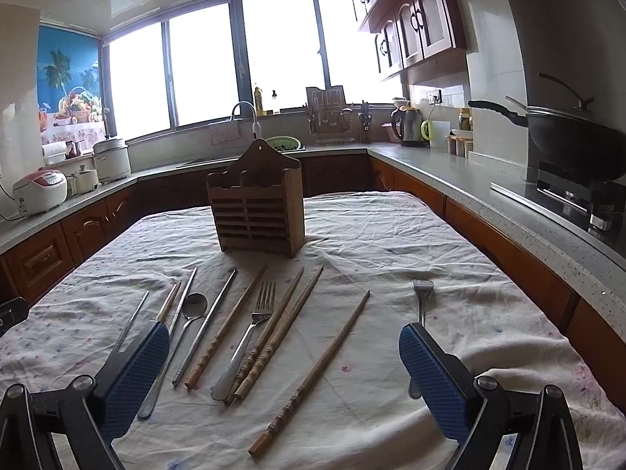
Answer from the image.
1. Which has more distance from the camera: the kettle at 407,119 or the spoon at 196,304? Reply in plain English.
Looking at the spoon at 196,304 and the kettle at 407,119, the one further back is the kettle.
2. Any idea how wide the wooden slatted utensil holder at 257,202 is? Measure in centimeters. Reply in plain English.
The real width of the wooden slatted utensil holder at 257,202 is roughly 16.0 cm.
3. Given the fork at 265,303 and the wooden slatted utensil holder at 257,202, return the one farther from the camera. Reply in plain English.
Seen from the camera, of the fork at 265,303 and the wooden slatted utensil holder at 257,202 the further one is the wooden slatted utensil holder.
